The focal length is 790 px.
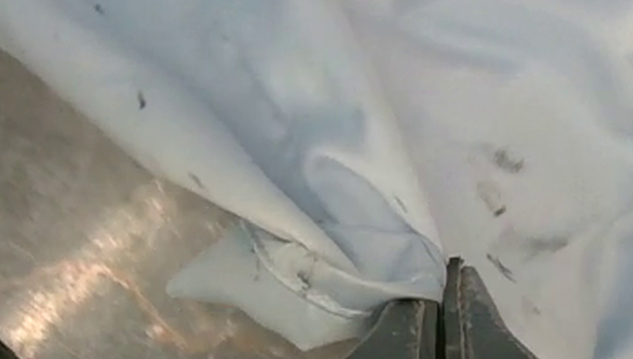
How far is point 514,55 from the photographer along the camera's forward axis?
27.1 centimetres

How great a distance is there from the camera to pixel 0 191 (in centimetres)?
34.0

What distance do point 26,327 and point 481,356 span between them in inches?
10.74

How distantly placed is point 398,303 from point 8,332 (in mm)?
253

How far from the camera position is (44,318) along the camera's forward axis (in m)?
0.331

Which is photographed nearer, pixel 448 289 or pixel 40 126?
pixel 448 289

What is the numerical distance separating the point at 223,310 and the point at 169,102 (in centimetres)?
15.3

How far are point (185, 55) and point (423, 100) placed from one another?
10.2 cm

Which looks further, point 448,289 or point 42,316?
point 42,316

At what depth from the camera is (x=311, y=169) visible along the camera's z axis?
18.1 centimetres

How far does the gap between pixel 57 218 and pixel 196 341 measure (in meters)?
0.075

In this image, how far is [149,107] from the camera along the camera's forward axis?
0.196 meters

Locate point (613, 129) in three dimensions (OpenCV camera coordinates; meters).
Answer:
(0.105, -0.018, 0.263)

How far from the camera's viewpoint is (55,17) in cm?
20.7

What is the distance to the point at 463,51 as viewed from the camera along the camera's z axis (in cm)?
27.3

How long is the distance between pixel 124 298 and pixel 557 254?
0.573 feet

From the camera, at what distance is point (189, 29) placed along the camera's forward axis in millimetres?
199

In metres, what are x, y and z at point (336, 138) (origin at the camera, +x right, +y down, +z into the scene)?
(0.005, -0.009, 0.181)

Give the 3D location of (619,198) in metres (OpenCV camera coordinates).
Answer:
(0.106, 0.007, 0.262)

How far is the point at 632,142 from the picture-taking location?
10.31 inches
